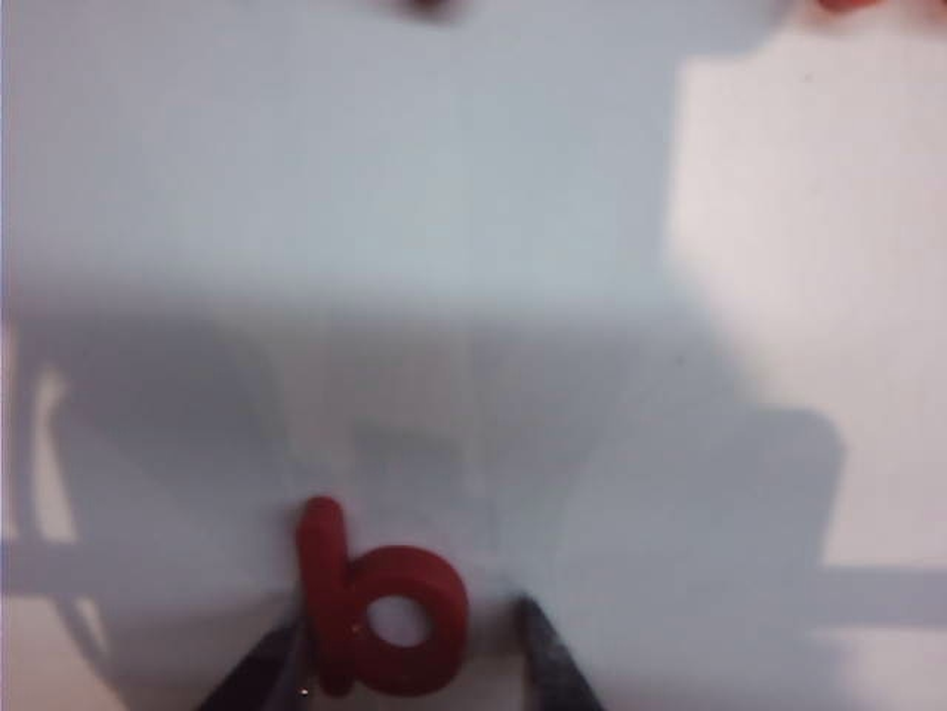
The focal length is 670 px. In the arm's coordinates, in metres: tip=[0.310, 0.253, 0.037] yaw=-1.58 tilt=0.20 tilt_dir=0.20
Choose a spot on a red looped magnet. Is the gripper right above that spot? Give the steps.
Red looped magnet: at (376, 609)
Spot straight below the gripper: (419, 615)
Offset right in the picture: about -0.006 m
Offset up in the picture: about 0.002 m
Picture right, in the arm's axes = (cos(yaw), sin(yaw)) = (cos(-1.58), sin(-1.58)) = (-0.009, -1.000)
Picture up, in the arm's axes = (-sin(yaw), cos(yaw)) = (1.000, -0.009)
Move = offset right * picture right + offset up * picture up = -0.006 * (-0.009, -1.000) + 0.002 * (1.000, -0.009) = (0.002, 0.006) m
Goal = tip + move = (0.310, 0.253) + (0.002, 0.006) = (0.312, 0.259) m
Length of the move = sqrt(0.002^2 + 0.006^2) = 0.006 m
Lined up (within 0.02 m)? 0.006 < 0.02, so yes
